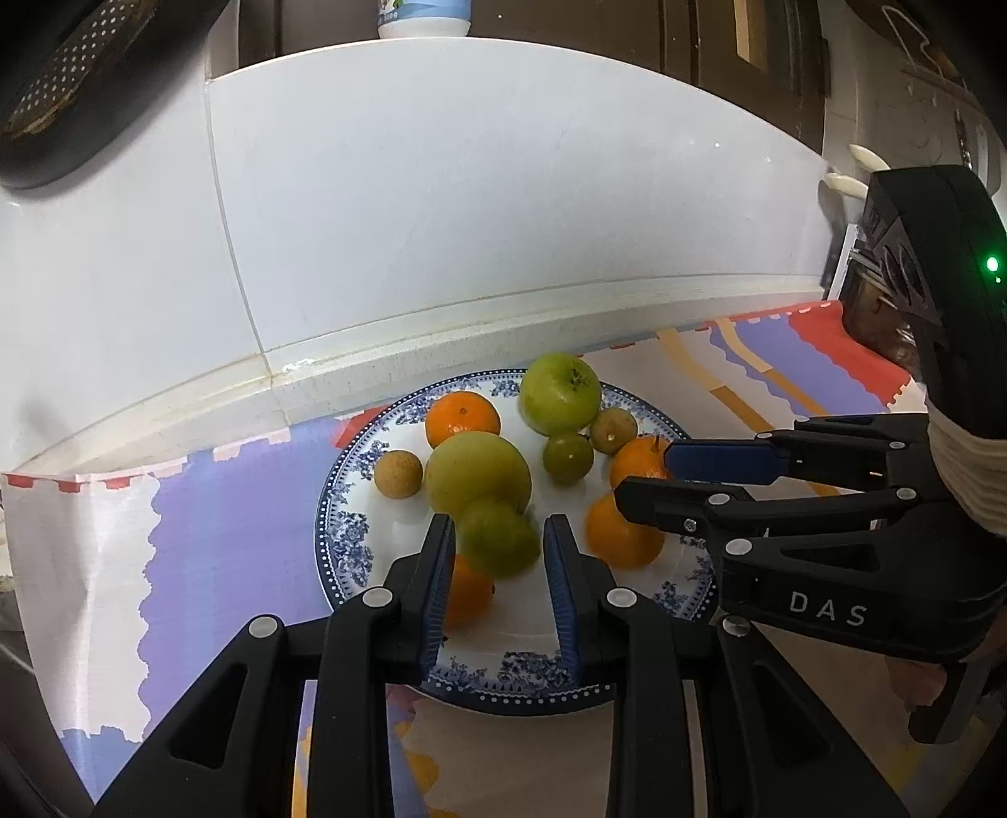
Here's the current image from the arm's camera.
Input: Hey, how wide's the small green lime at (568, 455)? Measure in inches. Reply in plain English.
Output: For the small green lime at (568, 455), the width is 1.1 in.
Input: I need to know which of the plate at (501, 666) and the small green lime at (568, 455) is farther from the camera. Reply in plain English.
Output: For the plate at (501, 666) versus the small green lime at (568, 455), the deeper object is the small green lime.
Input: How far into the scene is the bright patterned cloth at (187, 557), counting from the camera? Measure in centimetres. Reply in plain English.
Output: In camera coordinates, the bright patterned cloth at (187, 557) has a depth of 16.6 cm.
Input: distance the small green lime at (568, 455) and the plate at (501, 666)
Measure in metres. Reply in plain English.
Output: The real-world distance between the small green lime at (568, 455) and the plate at (501, 666) is approximately 0.111 m.
